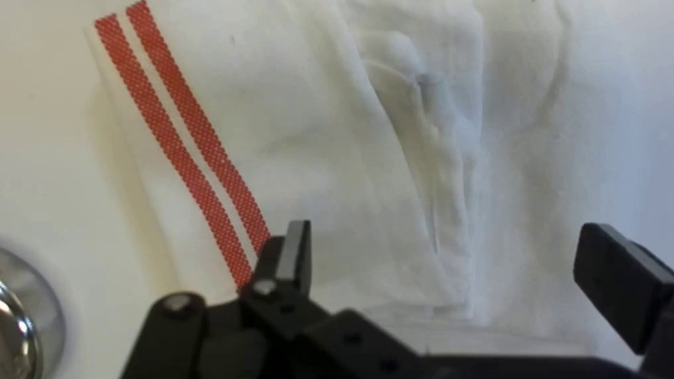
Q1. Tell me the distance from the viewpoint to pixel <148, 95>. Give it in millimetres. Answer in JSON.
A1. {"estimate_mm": 203}

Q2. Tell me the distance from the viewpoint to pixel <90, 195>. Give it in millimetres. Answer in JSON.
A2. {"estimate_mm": 259}

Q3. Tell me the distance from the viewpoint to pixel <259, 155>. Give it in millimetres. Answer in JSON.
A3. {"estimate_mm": 209}

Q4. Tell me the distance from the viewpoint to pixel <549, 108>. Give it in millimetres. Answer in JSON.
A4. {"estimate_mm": 196}

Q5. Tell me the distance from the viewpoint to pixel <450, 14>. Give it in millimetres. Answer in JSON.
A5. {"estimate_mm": 188}

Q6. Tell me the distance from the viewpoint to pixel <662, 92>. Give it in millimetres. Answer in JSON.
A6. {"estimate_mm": 195}

